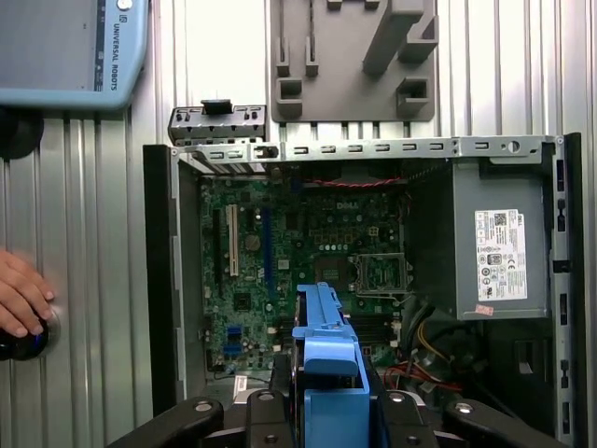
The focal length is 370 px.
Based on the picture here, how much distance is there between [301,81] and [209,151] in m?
0.188

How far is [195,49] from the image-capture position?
46.9 cm

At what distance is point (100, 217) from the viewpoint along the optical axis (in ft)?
1.539

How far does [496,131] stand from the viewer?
0.470 meters

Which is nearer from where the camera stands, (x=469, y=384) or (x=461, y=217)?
(x=461, y=217)

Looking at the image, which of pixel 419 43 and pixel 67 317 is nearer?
pixel 419 43

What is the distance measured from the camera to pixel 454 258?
31.6 centimetres

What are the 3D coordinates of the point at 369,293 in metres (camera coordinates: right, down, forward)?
(0.086, 0.078, 0.443)

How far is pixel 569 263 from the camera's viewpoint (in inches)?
11.96

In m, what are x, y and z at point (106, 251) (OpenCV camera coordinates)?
(-0.246, 0.029, 0.470)

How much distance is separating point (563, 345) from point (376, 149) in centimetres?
22.7

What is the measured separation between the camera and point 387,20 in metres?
0.343

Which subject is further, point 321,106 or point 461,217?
point 321,106

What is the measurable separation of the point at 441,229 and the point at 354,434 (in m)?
0.265

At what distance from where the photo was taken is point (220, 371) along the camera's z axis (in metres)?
0.455

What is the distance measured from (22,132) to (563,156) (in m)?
0.591

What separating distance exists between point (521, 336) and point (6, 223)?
60.1 cm

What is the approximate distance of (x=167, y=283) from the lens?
0.979 ft

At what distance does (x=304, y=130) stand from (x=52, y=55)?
31.5cm

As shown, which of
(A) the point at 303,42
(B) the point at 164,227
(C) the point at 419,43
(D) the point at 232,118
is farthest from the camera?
(A) the point at 303,42

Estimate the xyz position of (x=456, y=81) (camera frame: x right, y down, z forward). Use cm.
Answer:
(20.3, -18.9, 47.1)

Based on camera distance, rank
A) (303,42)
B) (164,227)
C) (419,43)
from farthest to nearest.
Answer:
(303,42)
(419,43)
(164,227)

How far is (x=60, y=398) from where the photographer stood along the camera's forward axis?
18.54 inches
